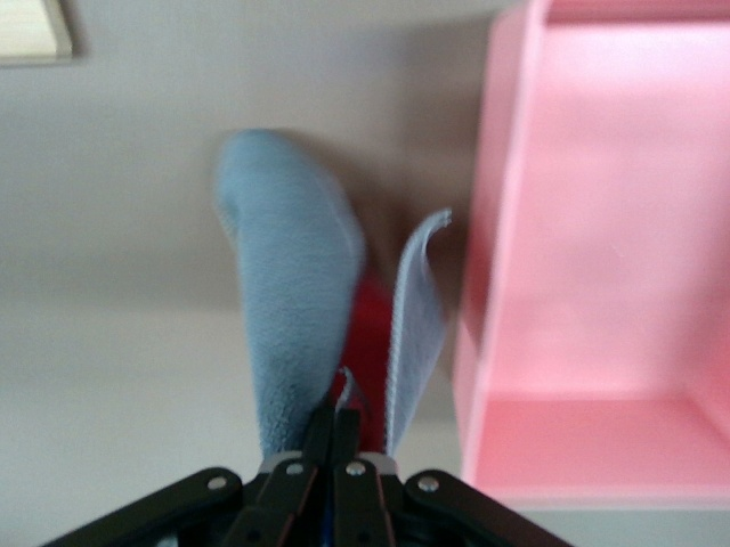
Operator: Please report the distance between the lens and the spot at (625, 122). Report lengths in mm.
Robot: 289 millimetres
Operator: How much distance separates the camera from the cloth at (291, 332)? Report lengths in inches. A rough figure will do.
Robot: 7 inches
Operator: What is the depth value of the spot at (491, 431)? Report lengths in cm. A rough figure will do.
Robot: 36 centimetres
